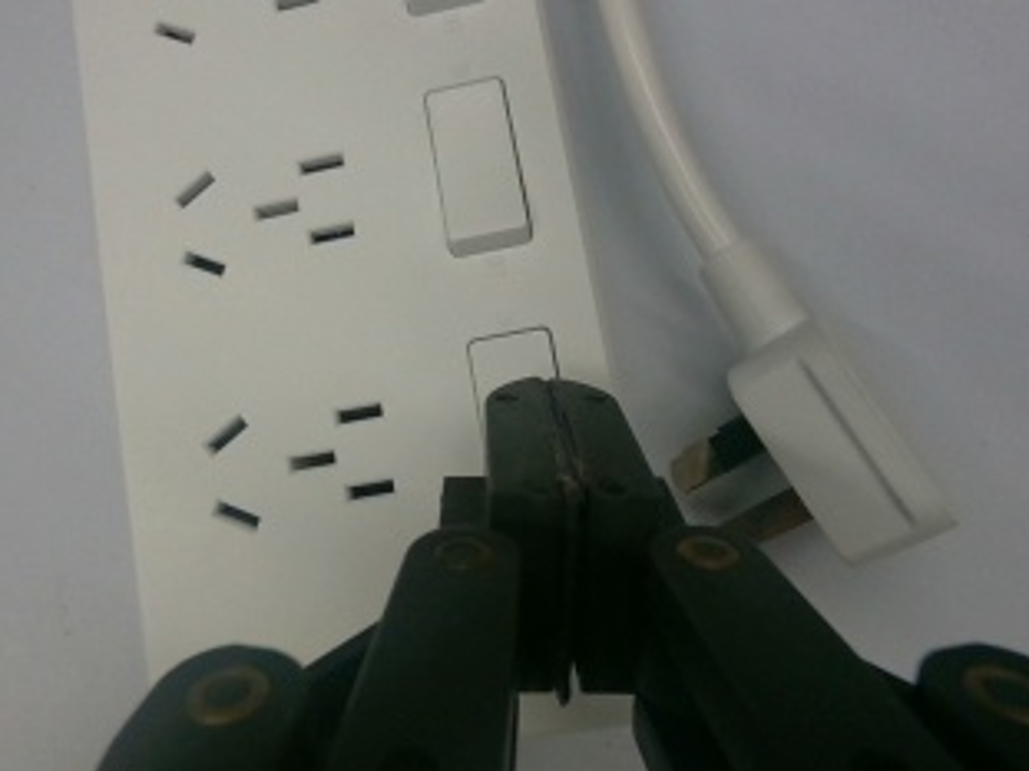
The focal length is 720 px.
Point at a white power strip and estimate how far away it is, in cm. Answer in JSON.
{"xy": [345, 256], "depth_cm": 12.2}
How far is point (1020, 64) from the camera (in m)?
0.13
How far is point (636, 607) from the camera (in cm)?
7.3
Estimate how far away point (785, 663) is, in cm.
5.6
